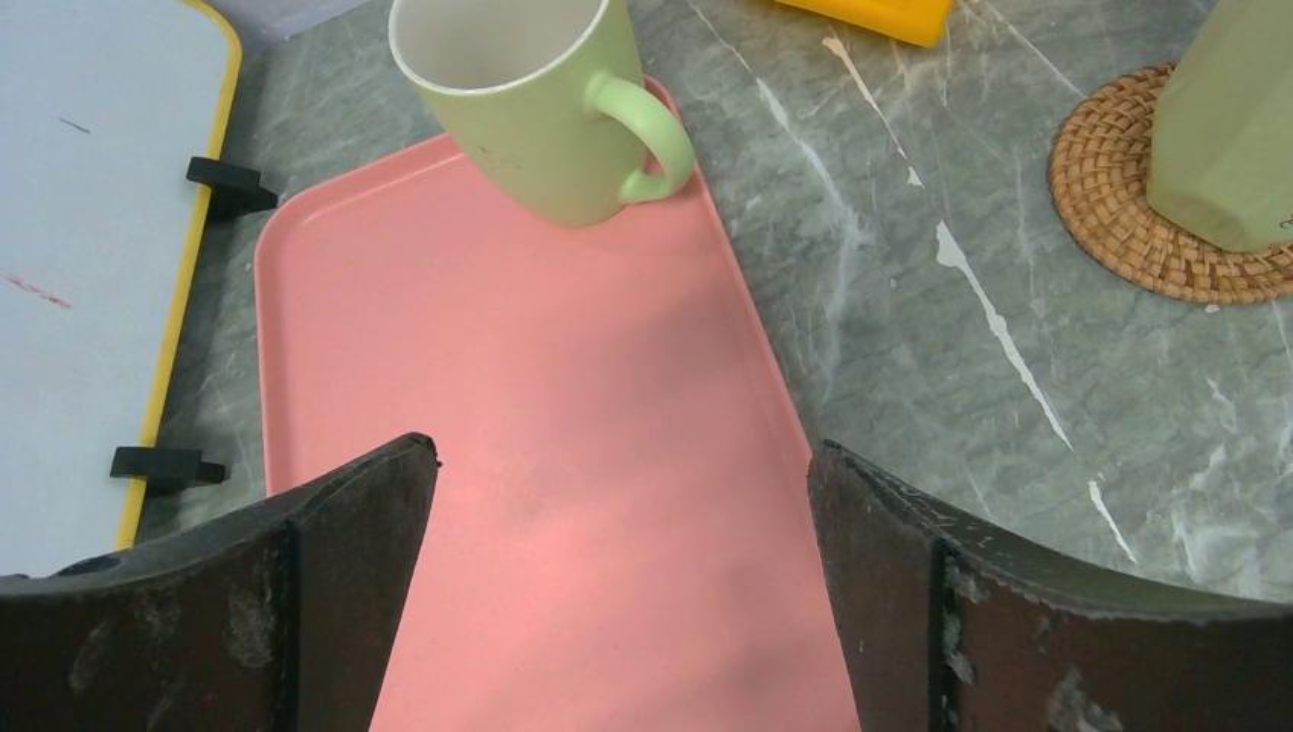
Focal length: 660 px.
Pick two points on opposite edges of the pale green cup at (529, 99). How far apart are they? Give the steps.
Physical size ~ 7.2 cm
Endpoints: (452, 135), (636, 50)
Size in the image = sqrt((636 - 452)**2 + (135 - 50)**2) = 203 px
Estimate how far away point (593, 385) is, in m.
0.28
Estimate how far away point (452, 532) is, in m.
0.27
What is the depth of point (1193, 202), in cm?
21.8
